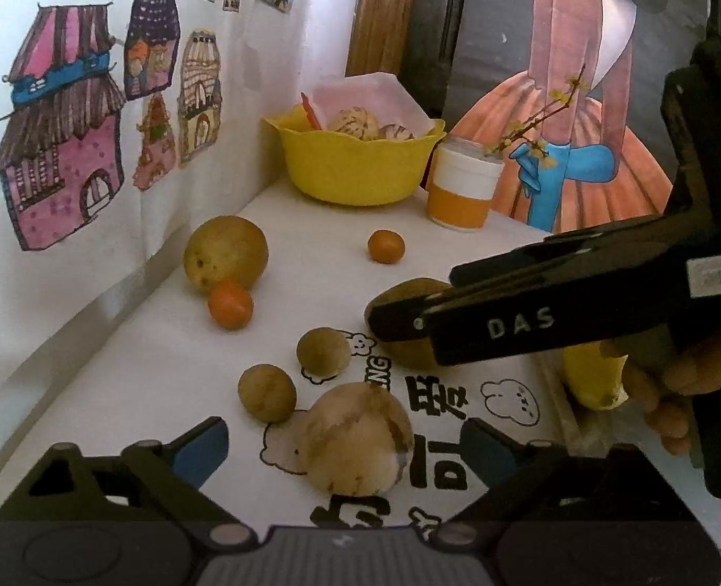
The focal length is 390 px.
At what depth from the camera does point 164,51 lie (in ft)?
0.561

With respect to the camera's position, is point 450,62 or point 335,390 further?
point 450,62

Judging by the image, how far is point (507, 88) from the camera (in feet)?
2.165

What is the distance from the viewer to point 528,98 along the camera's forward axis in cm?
66.2

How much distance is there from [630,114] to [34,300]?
976mm

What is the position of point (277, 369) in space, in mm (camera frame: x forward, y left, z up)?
(176, 39, -35)

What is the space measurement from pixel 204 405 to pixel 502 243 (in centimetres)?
38.8

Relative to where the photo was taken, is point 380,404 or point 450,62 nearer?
point 380,404

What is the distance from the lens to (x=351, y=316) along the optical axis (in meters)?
0.265

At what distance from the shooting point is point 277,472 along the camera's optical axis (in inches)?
5.97

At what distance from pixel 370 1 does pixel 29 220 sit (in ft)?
1.707

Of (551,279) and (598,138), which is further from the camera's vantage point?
(598,138)

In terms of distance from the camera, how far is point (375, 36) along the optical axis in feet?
1.518

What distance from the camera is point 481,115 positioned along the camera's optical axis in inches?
27.51

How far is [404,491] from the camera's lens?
0.154 meters

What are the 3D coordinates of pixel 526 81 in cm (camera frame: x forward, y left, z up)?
(64.6, -33.4, 43.0)

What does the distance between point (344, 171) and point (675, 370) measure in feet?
1.145
